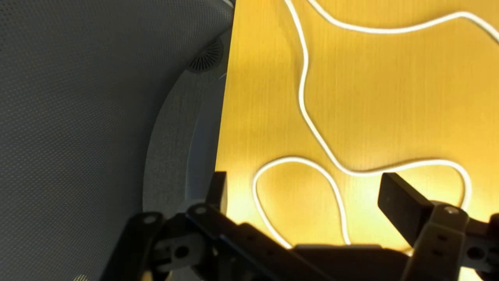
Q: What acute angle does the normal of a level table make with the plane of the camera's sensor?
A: 83 deg
